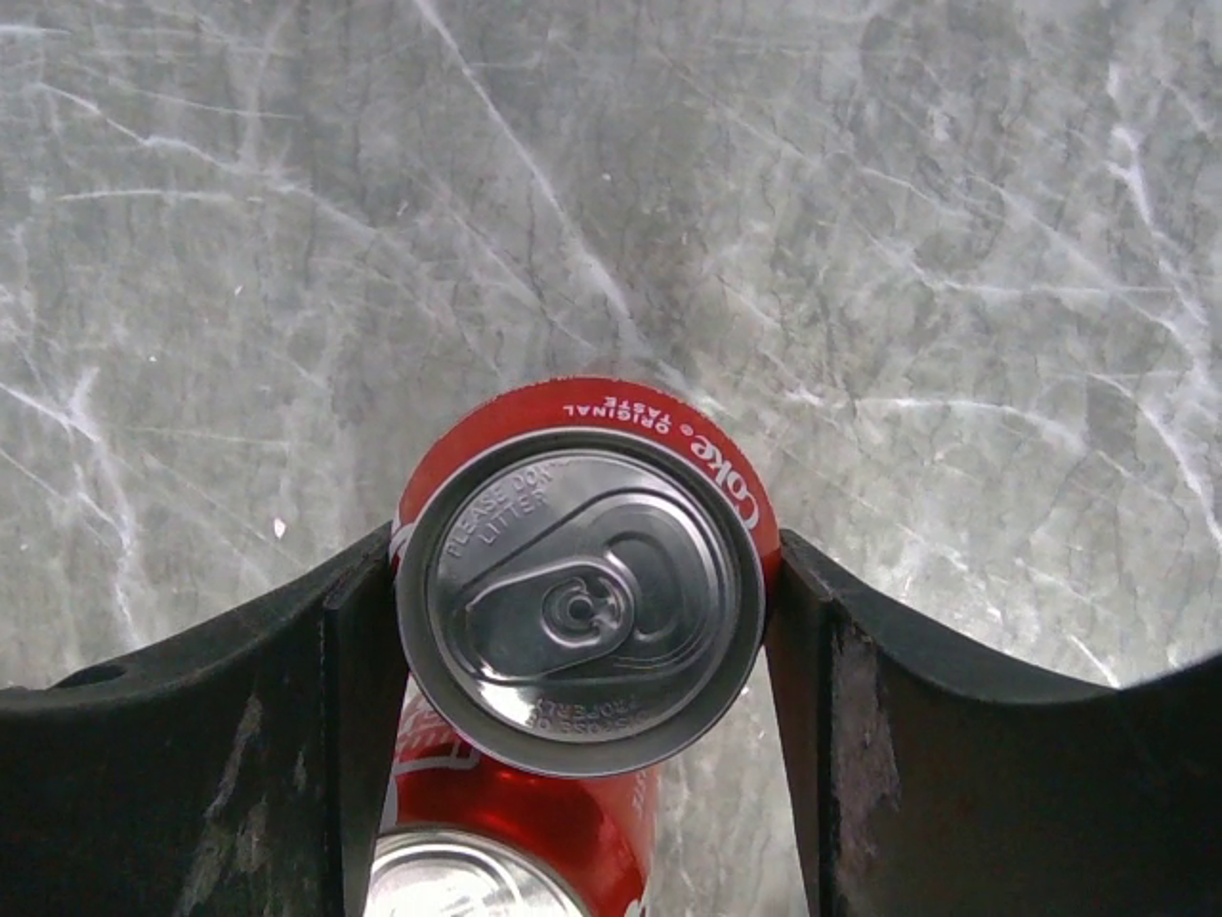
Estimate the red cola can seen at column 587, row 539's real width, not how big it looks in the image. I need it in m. 0.058
